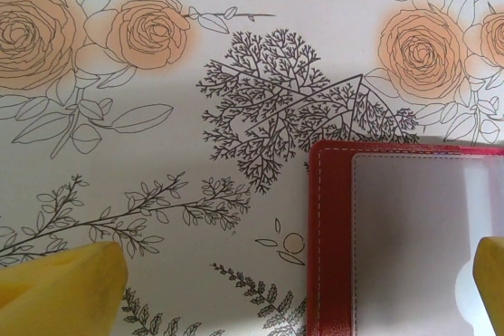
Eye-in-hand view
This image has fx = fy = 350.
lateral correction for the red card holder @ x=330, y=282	Right by 0.4 inches.
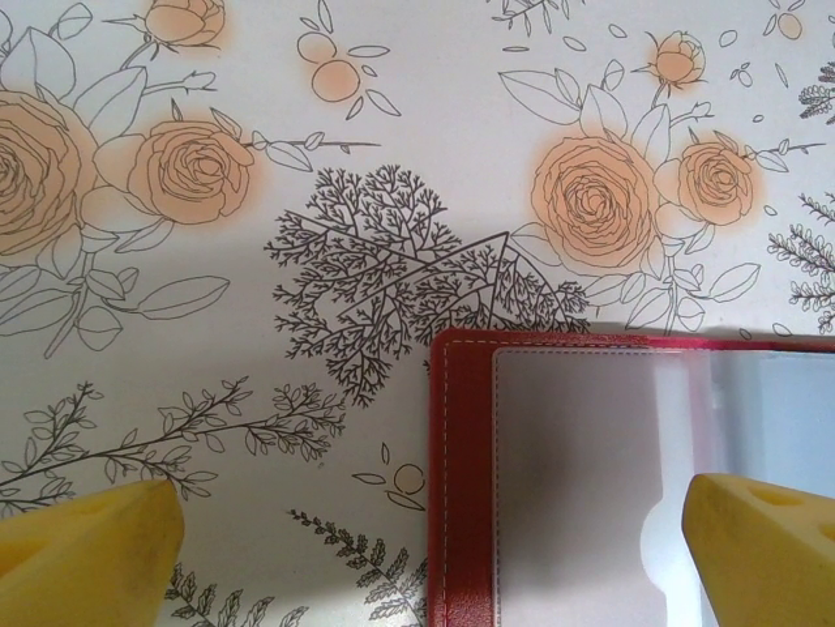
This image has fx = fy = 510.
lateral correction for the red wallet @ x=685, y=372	Right by 2.8 inches.
